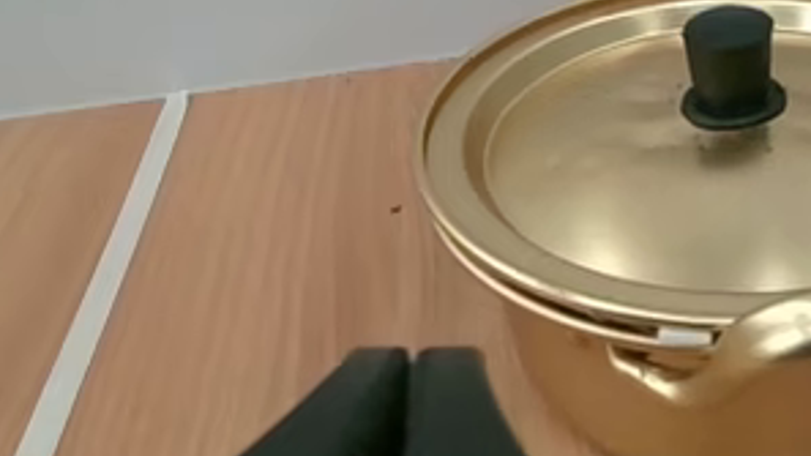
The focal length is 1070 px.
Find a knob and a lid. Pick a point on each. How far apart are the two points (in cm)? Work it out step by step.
Knob: at (730, 94), depth ≈ 27.3 cm
Lid: at (689, 148), depth ≈ 27.1 cm
Gap across the image ≈ 1.8 cm
Depth gap = 27.3 − 27.1 = 0.2 cm
Straight-line distance = √(gap across the image² + depth gap²) = √(1.8² + 0.2²) = 1.8 cm
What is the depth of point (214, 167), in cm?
44.2
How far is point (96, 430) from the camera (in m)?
0.32
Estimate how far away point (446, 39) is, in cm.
49.8
